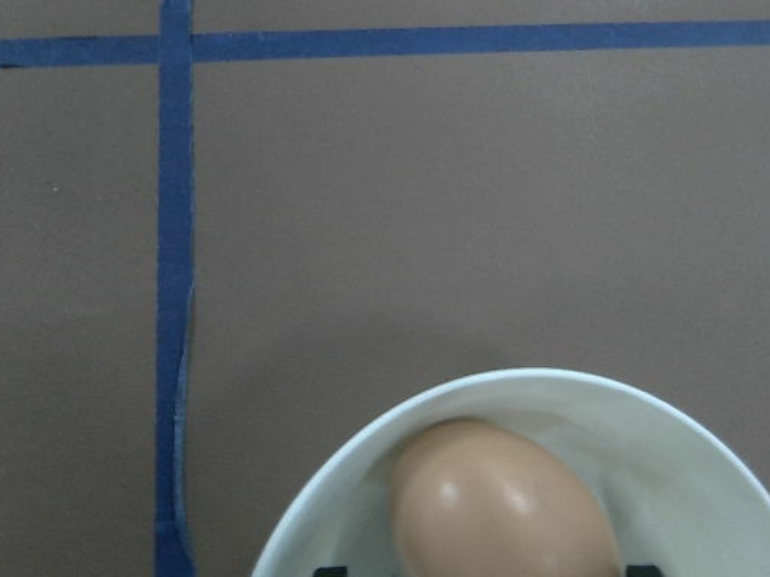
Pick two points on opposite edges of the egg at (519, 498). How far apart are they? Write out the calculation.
Real size ≈ 4.7 cm
Edges: (393, 498), (595, 498)
Size in pixels = 595 - 393 = 202 px
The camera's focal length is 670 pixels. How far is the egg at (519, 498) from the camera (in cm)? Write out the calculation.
Depth = focal length * real size / size in pixels = 670 * 4.7 / 202 = 15.6 cm
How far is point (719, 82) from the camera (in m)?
0.23
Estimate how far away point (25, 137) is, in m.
0.19
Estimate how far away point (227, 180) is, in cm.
19.8
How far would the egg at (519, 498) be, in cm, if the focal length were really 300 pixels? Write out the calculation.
Depth = focal length * real size / size in pixels = 300 * 4.7 / 202 = 7.0 cm
